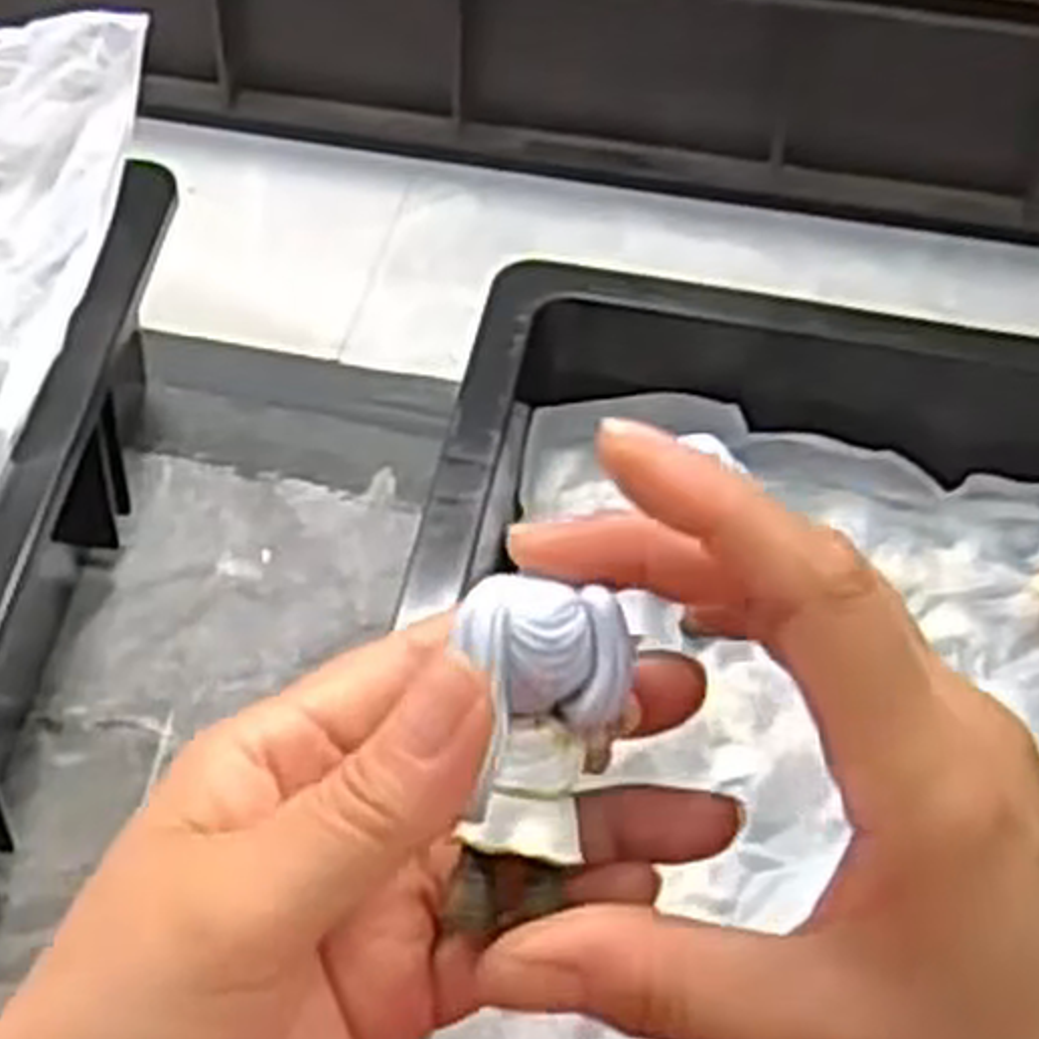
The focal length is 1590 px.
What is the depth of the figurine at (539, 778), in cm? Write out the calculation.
Edge pixels: (509, 571), (500, 934)
Real size ≈ 6.3 cm
Size in pixels = √((509 - 500)² + (934 - 571)²) = 363 px
Distance from the camera = focal length · real size / size in pixels = 1590 · 6.3 / 363 = 27.6 cm
